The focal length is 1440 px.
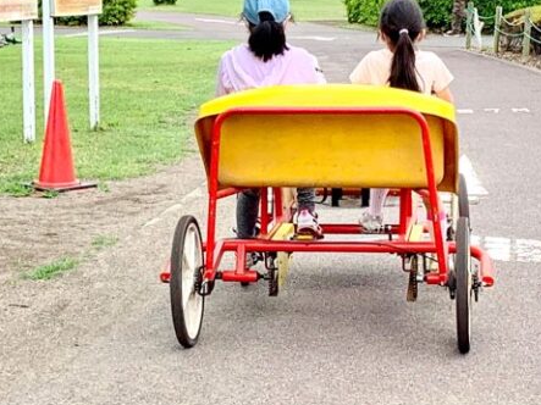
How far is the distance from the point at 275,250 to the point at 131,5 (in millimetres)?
30833

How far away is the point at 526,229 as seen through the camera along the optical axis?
346 inches

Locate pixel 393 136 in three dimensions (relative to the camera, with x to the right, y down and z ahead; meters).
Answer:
(0.49, -0.27, 5.75)

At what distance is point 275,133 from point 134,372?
111cm

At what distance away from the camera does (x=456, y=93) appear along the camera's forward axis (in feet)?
58.5

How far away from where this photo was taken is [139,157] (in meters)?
12.0

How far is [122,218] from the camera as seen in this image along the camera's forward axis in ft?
30.1

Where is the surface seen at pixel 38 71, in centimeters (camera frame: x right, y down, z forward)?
(-351, -198, 2177)

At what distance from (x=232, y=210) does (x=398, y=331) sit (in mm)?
3417

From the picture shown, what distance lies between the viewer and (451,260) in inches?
257

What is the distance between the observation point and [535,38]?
22.8 meters

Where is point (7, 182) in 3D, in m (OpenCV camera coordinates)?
(-1.92, -0.15, 10.54)

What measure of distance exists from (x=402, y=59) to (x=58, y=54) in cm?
1998

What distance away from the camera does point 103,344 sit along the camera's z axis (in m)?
6.05

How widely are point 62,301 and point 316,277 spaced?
4.28ft

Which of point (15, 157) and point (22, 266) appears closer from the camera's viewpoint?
point (22, 266)

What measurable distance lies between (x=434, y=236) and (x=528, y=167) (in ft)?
19.1

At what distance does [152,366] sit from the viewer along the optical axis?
224 inches

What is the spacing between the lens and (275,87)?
5.89 meters

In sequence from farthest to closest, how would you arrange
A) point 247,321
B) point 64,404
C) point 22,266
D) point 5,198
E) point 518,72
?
point 518,72, point 5,198, point 22,266, point 247,321, point 64,404

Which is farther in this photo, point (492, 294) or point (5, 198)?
point (5, 198)

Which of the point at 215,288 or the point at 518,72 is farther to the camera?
the point at 518,72

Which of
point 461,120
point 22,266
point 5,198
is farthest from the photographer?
point 461,120
